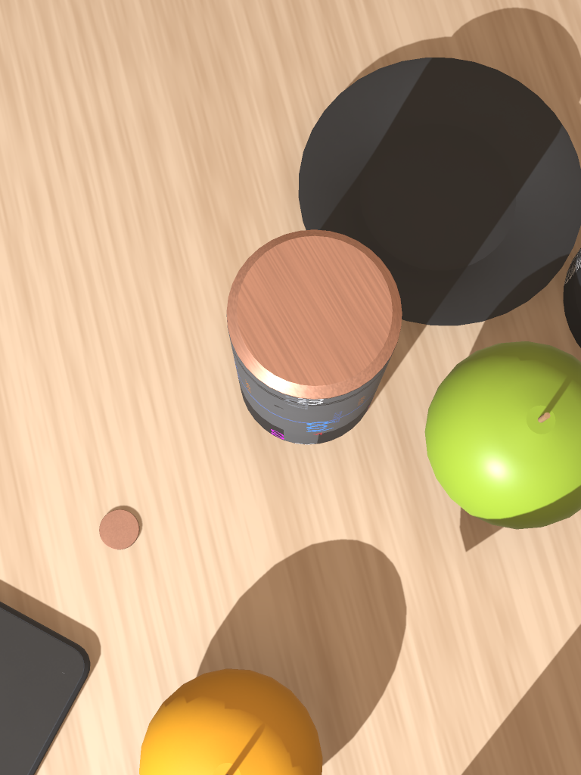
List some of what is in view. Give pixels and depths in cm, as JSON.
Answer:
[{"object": "coin", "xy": [119, 529], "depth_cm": 47.9}, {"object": "can", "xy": [312, 333], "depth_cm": 37.5}]

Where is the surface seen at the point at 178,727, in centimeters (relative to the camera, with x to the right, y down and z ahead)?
(-4.4, 13.5, 40.4)

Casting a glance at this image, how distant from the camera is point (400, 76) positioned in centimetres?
51.5

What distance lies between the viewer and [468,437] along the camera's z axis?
1.387ft

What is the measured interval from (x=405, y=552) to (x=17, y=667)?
0.186 metres

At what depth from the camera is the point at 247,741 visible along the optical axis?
0.397 metres

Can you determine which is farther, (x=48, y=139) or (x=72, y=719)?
(x=48, y=139)

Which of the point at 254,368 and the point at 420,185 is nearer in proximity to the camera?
the point at 254,368

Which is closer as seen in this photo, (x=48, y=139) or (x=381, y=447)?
(x=381, y=447)

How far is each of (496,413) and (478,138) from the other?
0.562ft

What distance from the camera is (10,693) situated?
18.03 inches

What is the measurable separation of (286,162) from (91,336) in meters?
0.133

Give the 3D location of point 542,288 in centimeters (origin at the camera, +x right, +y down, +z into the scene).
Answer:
(12.2, -4.8, 49.2)

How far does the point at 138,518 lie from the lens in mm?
482

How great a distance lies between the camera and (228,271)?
50.8 cm

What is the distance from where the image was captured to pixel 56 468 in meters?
0.487

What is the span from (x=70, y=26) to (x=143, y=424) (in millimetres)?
218

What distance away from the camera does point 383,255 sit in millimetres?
504
